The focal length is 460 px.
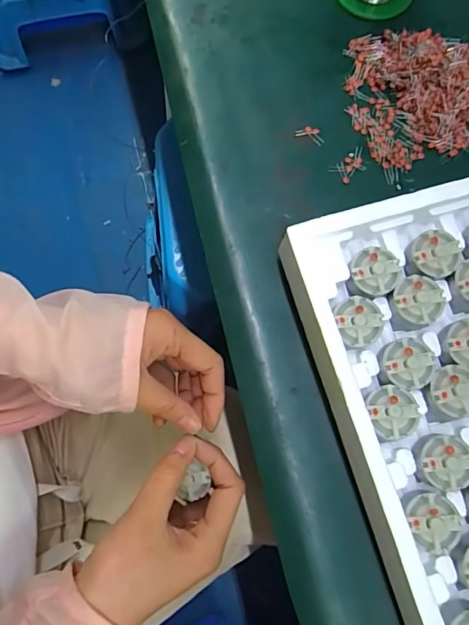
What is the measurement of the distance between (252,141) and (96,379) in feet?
0.701

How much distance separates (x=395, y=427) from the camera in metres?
0.268

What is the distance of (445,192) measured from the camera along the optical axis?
0.295m

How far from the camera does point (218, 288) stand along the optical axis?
332mm

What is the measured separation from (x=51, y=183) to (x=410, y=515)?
1.144 m

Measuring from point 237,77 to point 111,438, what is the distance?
33.0 centimetres

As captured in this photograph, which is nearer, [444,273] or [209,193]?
[444,273]

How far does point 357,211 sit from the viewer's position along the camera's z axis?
0.950 ft

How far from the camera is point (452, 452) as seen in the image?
10.40 inches

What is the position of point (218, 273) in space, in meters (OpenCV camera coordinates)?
(-0.012, -0.028, 0.333)

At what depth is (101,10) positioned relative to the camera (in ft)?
3.631

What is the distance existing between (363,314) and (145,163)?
1011 millimetres

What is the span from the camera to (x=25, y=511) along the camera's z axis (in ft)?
1.148

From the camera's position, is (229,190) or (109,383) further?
(229,190)

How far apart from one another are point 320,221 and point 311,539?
200mm

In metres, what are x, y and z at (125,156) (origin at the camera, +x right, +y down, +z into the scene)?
(-0.275, -0.394, 1.166)

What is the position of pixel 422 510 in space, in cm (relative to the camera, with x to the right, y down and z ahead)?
(10.6, 11.1, 26.0)

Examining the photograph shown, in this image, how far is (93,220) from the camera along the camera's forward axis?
1132mm

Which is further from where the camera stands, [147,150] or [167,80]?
[147,150]

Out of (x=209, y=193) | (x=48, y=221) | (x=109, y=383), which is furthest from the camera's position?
(x=48, y=221)

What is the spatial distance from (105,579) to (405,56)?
0.424 meters

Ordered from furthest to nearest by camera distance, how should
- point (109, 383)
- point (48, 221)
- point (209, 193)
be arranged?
point (48, 221) → point (209, 193) → point (109, 383)

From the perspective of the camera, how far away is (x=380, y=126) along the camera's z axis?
1.178ft
